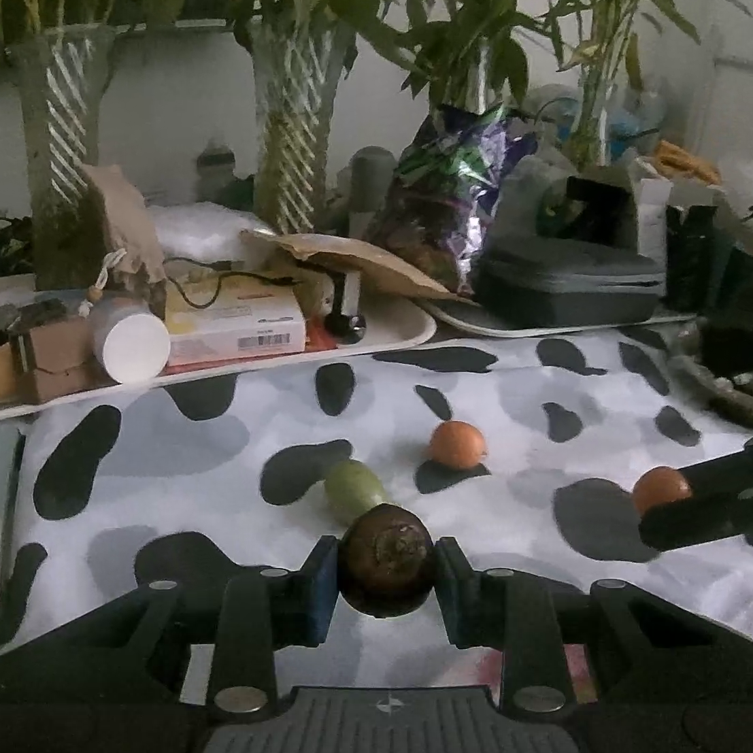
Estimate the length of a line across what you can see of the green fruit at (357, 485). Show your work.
Actual size ≈ 2.7 cm
Edge pixels: (329, 502), (375, 475)
Apparent size = sqrt((375 - 329)^2 + (502 - 475)^2) = 53 px
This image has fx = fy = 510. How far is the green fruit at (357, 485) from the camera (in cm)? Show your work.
Distance = focal length * actual size / apparent size = 510 * 2.7 / 53 = 26.0 cm
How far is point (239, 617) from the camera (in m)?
0.08
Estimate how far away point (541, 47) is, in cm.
89.6
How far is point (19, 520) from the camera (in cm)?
21.2
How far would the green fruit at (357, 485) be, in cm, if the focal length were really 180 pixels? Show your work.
Distance = focal length * actual size / apparent size = 180 * 2.7 / 53 = 9.2 cm
